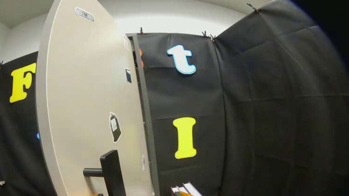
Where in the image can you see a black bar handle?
[116,195]

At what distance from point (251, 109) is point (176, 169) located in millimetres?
676

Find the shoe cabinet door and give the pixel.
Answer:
[87,109]

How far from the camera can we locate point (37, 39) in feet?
2.673

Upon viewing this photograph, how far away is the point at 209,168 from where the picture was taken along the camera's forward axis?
998 millimetres

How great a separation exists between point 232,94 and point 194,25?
2.473 ft

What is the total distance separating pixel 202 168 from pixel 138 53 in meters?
0.950

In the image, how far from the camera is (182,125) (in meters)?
0.992

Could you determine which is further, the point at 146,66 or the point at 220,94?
the point at 220,94

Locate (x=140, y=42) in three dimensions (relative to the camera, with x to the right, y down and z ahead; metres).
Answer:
(-0.211, -0.471, 1.033)

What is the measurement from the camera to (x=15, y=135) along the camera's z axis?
1.869 feet

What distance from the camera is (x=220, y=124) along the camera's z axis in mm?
1073

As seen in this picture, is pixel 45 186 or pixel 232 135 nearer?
pixel 45 186

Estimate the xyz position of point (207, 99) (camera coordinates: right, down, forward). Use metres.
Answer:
(0.235, 0.005, 1.078)

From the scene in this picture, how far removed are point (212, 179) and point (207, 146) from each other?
30.9cm

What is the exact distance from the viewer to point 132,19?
1.089 m

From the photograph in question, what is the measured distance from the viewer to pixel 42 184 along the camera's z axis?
54.3cm

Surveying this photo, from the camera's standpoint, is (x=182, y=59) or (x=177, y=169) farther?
(x=182, y=59)

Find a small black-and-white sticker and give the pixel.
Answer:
(114, 127)

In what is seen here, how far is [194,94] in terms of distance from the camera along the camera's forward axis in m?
1.056
